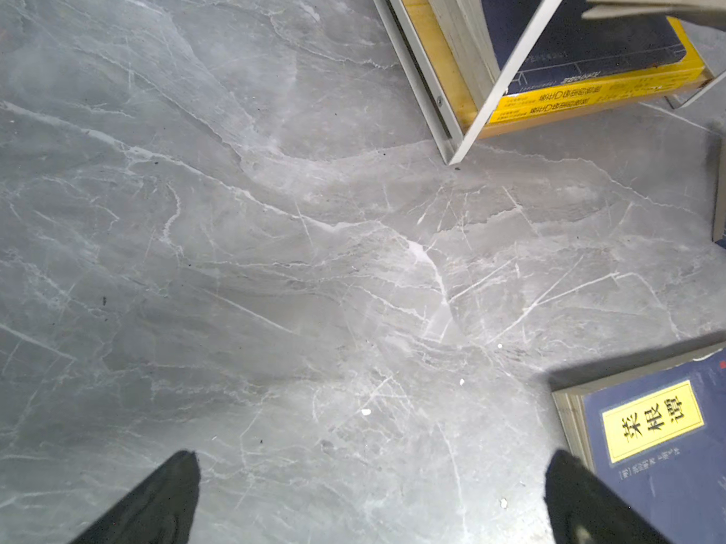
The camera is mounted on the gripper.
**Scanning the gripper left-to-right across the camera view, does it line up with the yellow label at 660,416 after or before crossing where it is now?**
After.

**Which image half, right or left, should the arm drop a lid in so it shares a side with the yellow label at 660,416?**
Right.

